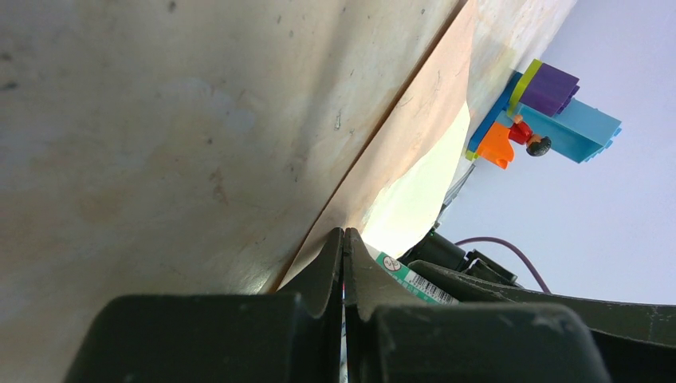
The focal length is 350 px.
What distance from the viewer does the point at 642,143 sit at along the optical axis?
1.845 feet

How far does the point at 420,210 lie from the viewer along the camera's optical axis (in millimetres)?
251

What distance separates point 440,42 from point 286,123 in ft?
0.25

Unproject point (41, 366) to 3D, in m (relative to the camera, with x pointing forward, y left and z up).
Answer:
(0.056, 0.049, -0.029)

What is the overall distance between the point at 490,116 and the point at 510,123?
2.2 cm

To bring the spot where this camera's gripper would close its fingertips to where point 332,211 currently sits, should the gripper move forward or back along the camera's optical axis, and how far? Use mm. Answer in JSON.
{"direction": "back", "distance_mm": 20}

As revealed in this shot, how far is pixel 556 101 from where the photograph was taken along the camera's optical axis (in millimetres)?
343

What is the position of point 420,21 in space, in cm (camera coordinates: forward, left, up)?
(9.9, -2.2, 4.9)

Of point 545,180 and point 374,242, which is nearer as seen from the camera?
point 374,242

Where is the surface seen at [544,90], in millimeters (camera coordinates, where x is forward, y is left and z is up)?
(347, -205, 103)

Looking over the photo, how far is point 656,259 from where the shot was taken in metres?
0.60

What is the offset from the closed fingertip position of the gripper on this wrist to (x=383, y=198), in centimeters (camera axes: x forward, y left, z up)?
(3.4, -2.1, 1.6)

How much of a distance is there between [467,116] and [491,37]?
0.06m

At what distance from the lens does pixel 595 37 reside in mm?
552

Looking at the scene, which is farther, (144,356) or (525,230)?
(525,230)

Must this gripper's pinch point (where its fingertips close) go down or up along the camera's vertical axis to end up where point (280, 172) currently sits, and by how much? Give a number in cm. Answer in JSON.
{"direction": "up", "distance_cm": 2.4}

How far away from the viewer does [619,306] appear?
140 mm

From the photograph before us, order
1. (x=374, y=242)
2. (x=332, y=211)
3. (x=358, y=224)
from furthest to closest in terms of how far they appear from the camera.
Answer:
(x=374, y=242) > (x=358, y=224) > (x=332, y=211)

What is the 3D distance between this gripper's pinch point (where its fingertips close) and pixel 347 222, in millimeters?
7

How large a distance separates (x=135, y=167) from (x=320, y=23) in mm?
40

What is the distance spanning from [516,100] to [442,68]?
0.28m

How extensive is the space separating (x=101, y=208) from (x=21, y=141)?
15mm

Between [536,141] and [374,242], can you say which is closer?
[374,242]

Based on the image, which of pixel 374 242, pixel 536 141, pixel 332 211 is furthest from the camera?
pixel 536 141

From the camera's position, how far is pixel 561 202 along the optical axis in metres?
0.65

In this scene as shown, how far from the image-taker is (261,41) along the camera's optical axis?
0.06 meters

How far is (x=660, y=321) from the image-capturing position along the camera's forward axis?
12.9cm
